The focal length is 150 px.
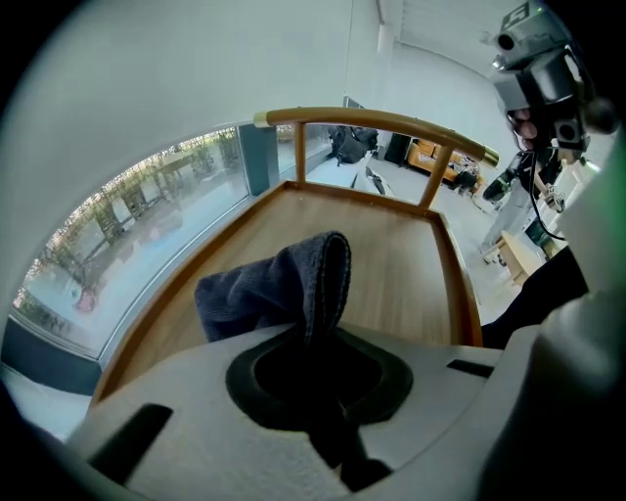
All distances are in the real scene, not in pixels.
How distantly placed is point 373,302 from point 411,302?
0.128 feet

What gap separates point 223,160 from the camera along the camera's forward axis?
1.527 feet

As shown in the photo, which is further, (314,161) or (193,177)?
(314,161)

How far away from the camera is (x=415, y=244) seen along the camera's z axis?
170mm

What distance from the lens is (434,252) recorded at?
15.9 cm

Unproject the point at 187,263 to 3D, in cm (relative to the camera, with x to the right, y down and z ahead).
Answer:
(-13.4, 1.6, 12.9)

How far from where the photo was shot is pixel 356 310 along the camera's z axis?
119 mm

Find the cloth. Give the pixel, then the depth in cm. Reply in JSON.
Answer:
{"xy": [274, 289], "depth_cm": 9.0}

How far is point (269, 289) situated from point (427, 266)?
0.17 meters

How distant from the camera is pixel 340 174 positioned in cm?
102.0

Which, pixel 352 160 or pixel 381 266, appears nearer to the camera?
pixel 381 266

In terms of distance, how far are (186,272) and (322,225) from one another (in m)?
0.17

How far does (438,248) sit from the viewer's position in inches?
6.45

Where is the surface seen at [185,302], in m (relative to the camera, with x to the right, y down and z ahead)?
(-0.125, 0.053, 0.113)

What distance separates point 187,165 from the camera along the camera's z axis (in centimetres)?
35.6

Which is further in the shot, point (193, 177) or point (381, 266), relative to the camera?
point (193, 177)

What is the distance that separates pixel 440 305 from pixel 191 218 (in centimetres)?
67.7

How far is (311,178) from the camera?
0.93m
